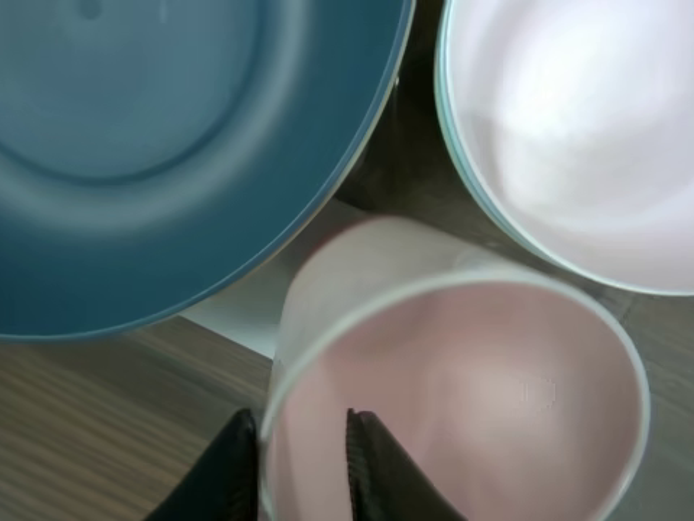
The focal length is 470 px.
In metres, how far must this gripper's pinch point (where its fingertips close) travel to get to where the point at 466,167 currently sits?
0.076

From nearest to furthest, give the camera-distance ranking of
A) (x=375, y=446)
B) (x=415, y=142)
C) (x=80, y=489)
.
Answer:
(x=375, y=446)
(x=415, y=142)
(x=80, y=489)

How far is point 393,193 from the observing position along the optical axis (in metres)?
0.185

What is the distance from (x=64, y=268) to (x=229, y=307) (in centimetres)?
6.4

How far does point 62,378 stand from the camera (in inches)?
7.80

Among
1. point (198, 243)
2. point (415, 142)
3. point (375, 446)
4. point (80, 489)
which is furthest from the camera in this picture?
point (80, 489)

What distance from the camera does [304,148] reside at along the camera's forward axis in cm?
13.9

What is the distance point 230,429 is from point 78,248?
0.349 ft

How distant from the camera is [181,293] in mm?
126

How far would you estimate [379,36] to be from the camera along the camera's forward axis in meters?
0.120

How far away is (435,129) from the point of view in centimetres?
18.1

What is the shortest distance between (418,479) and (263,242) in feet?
0.241

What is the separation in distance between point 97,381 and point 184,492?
0.544 ft

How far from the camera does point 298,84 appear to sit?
0.490 ft

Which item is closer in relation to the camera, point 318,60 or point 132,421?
point 318,60

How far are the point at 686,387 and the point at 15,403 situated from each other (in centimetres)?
28.9

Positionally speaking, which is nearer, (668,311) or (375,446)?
(375,446)

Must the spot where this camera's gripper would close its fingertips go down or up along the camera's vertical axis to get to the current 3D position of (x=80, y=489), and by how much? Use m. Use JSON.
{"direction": "down", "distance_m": 0.071}

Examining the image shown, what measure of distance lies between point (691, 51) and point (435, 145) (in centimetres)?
8.3

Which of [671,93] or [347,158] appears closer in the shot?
[347,158]

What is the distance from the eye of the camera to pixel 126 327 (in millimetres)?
123

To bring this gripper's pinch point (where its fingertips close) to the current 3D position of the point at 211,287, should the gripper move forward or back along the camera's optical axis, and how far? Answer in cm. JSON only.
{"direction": "forward", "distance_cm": 2.7}

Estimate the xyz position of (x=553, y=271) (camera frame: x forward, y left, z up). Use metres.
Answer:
(0.193, -0.082, -0.004)

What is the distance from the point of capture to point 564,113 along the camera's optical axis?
16.3 centimetres

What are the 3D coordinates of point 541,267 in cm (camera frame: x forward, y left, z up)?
(19.1, -7.6, -0.3)

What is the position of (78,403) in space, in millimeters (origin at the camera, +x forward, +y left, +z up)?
(200, 119, -63)

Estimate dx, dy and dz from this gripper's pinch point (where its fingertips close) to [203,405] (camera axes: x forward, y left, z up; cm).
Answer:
(10.5, 5.6, -2.9)
